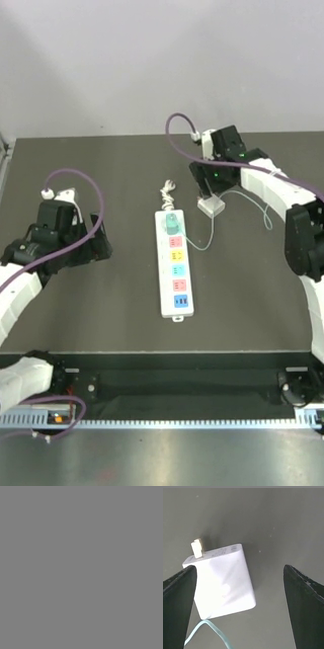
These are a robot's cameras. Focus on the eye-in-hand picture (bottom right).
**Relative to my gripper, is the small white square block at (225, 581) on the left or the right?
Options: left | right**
left

